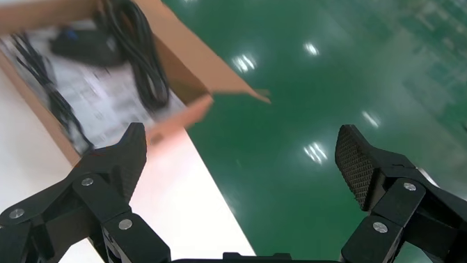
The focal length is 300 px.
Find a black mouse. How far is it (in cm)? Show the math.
Pixel: (86, 45)
Edges: (50, 43), (118, 50)
Apparent size = sqrt((118 - 50)**2 + (50 - 43)**2) = 68 px
Real size ~ 9.0 cm
Distance = focal length * real size / apparent size = 300 * 9.0 / 68 = 39.7 cm
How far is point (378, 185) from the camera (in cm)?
11.5
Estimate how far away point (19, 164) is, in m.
0.337
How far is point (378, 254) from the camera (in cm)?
7.3
